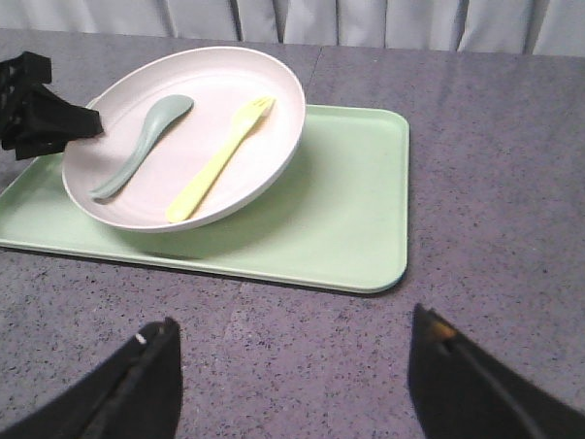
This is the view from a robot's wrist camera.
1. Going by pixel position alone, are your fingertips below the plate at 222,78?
Yes.
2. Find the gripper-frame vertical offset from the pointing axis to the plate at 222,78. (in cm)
Up by 3.6 cm.
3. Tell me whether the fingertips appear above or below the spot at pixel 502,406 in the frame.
Above.
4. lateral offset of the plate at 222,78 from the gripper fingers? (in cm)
Left by 6.9 cm.
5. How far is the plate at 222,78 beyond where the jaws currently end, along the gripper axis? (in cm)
42.2 cm.
